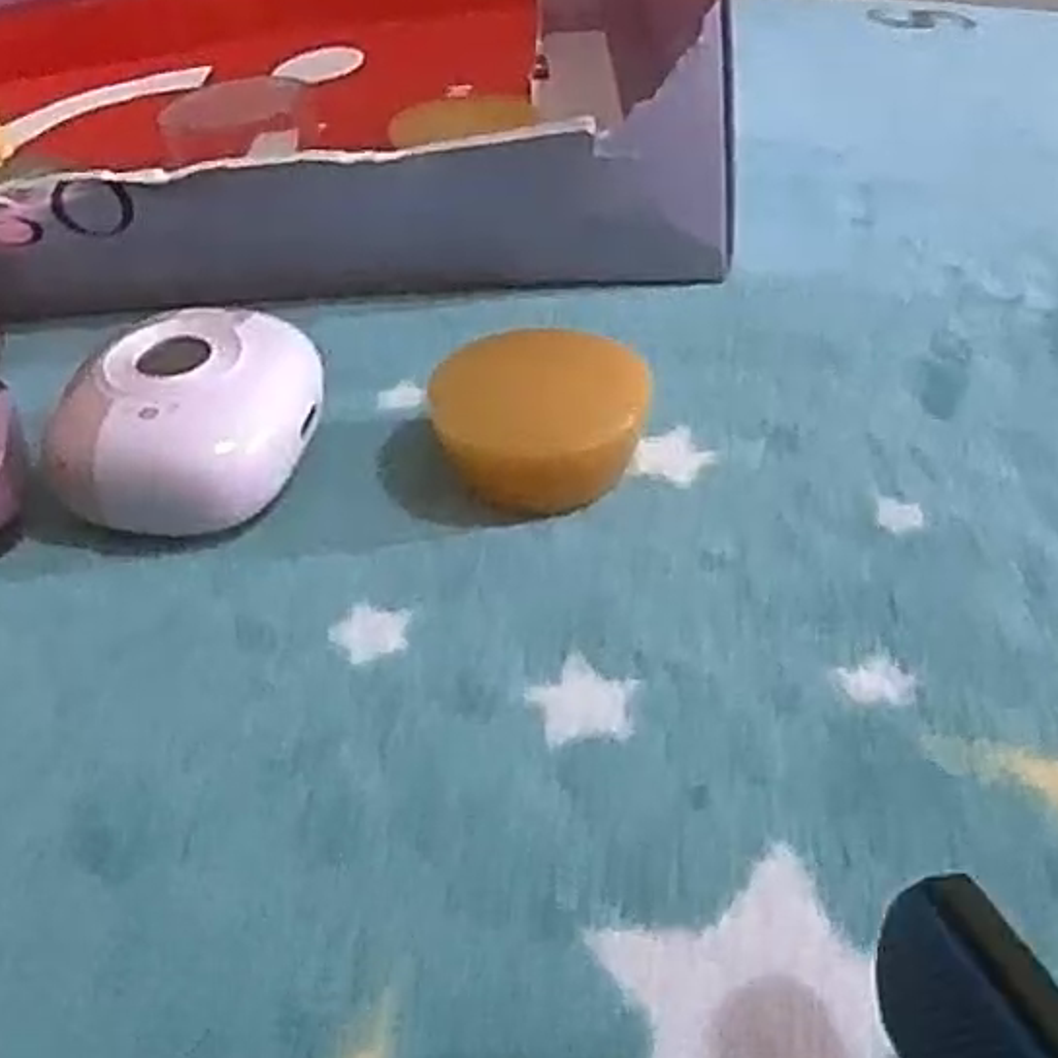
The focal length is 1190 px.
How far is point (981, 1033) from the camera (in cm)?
8.4
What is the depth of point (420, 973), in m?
0.134
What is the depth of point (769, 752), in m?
0.151
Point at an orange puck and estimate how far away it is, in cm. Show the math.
Pixel: (536, 412)
Endpoints: (429, 421), (643, 421)
Span in the image = 643 - 429 = 214 px
Actual span ~ 3.5 cm
Depth = focal length * actual span / span in the image = 1190 * 3.5 / 214 = 19.5 cm
